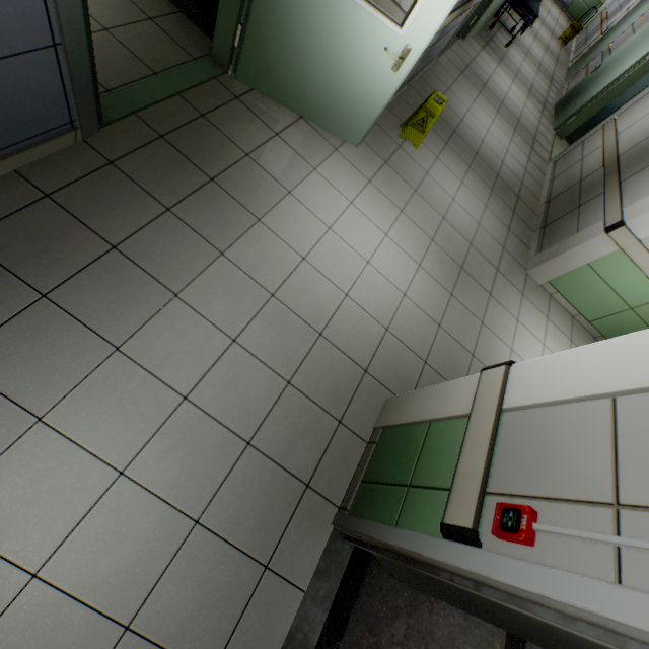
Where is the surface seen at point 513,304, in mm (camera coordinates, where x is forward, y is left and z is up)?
(4160, -2425, 254)

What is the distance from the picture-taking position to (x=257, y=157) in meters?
3.04

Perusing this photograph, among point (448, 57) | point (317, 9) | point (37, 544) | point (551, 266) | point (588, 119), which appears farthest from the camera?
point (588, 119)

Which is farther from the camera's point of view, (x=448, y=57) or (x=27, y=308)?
(x=448, y=57)

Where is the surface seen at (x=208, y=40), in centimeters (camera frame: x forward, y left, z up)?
(329, 118, 289)

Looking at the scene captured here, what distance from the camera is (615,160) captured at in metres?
4.60

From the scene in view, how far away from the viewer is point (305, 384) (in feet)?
8.06

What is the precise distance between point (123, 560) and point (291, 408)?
1.21 meters

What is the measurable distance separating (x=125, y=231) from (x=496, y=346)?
12.3ft

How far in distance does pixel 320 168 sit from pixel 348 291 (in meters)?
1.41

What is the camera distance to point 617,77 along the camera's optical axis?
643 centimetres

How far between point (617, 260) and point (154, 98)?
5288 millimetres

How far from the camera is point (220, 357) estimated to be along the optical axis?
7.34 feet

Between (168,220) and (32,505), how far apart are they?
1.87m

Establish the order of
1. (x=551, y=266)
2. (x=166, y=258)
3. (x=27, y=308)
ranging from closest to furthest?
1. (x=27, y=308)
2. (x=166, y=258)
3. (x=551, y=266)

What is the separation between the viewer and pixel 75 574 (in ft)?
5.13

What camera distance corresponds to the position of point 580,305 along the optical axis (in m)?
4.61

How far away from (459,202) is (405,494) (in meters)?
3.96

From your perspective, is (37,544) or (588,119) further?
(588,119)

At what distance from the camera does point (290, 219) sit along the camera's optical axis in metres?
2.96

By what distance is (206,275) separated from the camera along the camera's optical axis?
7.88ft

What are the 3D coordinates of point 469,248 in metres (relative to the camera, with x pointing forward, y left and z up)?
(4.14, -1.84, 0.96)

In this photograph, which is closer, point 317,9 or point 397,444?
point 397,444
